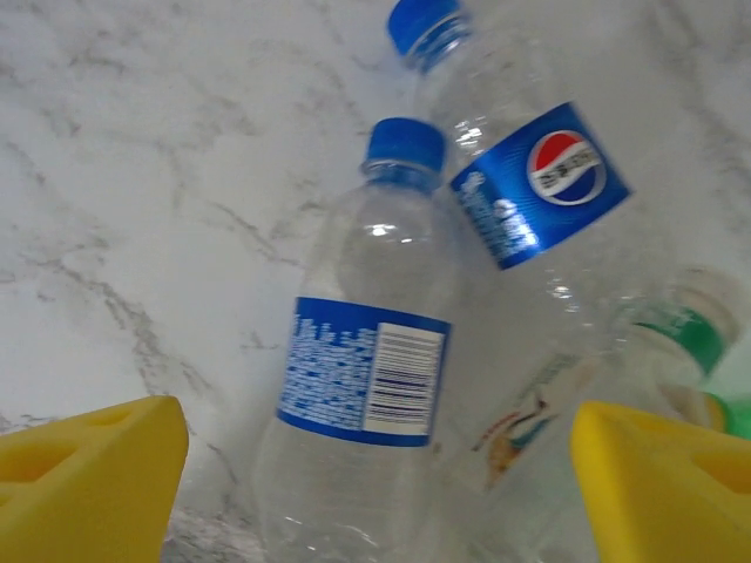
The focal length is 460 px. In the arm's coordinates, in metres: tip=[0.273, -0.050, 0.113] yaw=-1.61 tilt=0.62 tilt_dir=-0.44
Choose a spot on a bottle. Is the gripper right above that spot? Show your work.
Bottle: at (340, 480)
Where the gripper would land: (338, 383)
Error right in the picture ≈ 0.001 m
Error up in the picture ≈ -0.029 m
Picture right, in the arm's axes = (cos(yaw), sin(yaw)) = (cos(-1.61), sin(-1.61)) = (-0.039, -0.999)
Picture up, in the arm's axes = (-sin(yaw), cos(yaw)) = (0.999, -0.039)
Move = error right × picture right + error up × picture up = 0.001 × (-0.039, -0.999) + (-0.029) × (0.999, -0.039) = (-0.029, 0.000) m
Target = tip + move = (0.273, -0.050) + (-0.029, 0.000) = (0.244, -0.050) m
Length of the move = √((-0.029)² + 0.000²) = 0.029 m
Lined up (within 0.02 m)? 0.029 ≥ 0.02, so no
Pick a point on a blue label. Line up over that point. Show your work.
Blue label: at (546, 182)
Where the gripper would land: (338, 383)
Error right in the picture ≈ 0.070 m
Error up in the picture ≈ 0.067 m
Picture right, in the arm's axes = (cos(yaw), sin(yaw)) = (cos(-1.61), sin(-1.61)) = (-0.039, -0.999)
Picture up, in the arm's axes = (-sin(yaw), cos(yaw)) = (0.999, -0.039)
Move = error right × picture right + error up × picture up = 0.070 × (-0.039, -0.999) + 0.067 × (0.999, -0.039) = (0.064, -0.073) m
Target = tip + move = (0.273, -0.050) + (0.064, -0.073) = (0.337, -0.123) m
Length of the move = √(0.064² + (-0.073)²) = 0.097 m
Lined up before the move (within 0.02 m)? 0.097 ≥ 0.02, so no
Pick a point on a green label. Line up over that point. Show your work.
Green label: at (687, 327)
Where the gripper would land: (338, 383)
Error right in the picture ≈ 0.148 m
Error up in the picture ≈ 0.016 m
Picture right, in the arm's axes = (cos(yaw), sin(yaw)) = (cos(-1.61), sin(-1.61)) = (-0.039, -0.999)
Picture up, in the arm's axes = (-sin(yaw), cos(yaw)) = (0.999, -0.039)
Move = error right × picture right + error up × picture up = 0.148 × (-0.039, -0.999) + 0.016 × (0.999, -0.039) = (0.010, -0.148) m
Target = tip + move = (0.273, -0.050) + (0.010, -0.148) = (0.283, -0.198) m
Length of the move = √(0.010² + (-0.148)²) = 0.148 m
Lined up before the move (within 0.02 m)? 0.148 ≥ 0.02, so no
